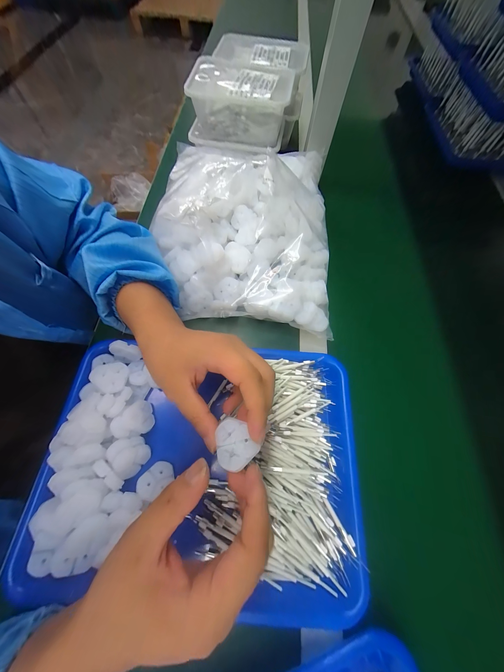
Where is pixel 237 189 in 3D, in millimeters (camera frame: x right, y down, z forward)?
(-22, -231, 334)

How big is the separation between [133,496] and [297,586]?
0.598ft

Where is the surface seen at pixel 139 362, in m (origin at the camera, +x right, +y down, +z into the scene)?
(-0.147, 0.035, 0.278)

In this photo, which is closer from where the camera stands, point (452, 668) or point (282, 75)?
point (282, 75)

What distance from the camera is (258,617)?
18.5cm

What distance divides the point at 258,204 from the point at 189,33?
222.1 cm

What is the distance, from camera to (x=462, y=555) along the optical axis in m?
0.51

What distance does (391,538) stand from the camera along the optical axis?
0.56 metres

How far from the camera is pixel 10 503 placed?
0.23 meters

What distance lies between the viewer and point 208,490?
235mm

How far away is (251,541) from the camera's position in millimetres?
135

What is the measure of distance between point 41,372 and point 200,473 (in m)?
0.25

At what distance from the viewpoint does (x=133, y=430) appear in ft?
0.78

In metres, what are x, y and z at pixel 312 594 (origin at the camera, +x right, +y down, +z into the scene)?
(0.056, 0.242, 0.199)

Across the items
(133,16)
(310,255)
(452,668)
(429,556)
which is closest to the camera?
(310,255)

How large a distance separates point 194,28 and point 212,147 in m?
2.01

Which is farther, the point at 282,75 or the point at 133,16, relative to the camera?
the point at 133,16

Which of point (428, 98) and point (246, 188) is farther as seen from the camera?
point (428, 98)

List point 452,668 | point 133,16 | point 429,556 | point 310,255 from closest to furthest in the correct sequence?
point 310,255
point 452,668
point 429,556
point 133,16

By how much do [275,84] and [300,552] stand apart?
638mm

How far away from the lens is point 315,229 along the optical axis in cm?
33.1

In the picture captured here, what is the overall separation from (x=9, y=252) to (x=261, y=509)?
0.986 feet

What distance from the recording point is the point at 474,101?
45.1cm
